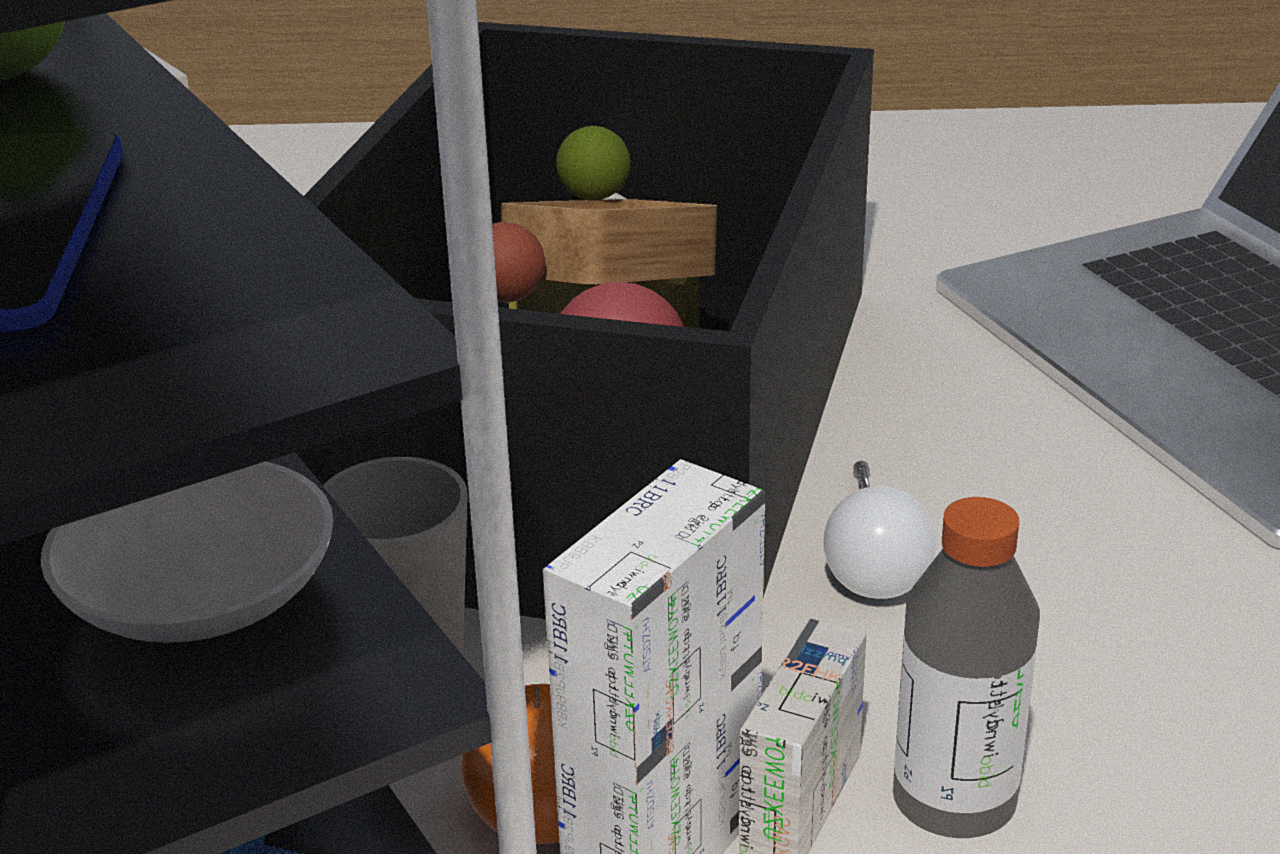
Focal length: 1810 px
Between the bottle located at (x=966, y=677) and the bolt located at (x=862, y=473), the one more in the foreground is the bottle.
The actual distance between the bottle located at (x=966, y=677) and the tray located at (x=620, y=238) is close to 33.6 centimeters.
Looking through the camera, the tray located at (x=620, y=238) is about 96.0 centimeters away.
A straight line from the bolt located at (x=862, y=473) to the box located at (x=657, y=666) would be 35.9 centimeters long.
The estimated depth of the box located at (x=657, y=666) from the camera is 67.2 centimeters.
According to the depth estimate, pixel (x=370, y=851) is 76.1 centimeters from the camera.
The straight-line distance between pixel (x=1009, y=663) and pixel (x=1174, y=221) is 62.0 centimeters.
